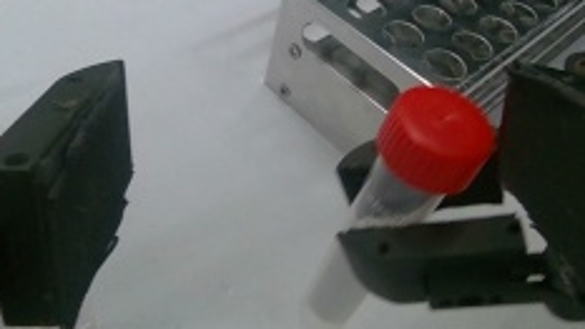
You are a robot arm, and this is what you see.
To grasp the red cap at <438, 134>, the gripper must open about 2.0 cm.
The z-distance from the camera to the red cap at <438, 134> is 10.5 cm.
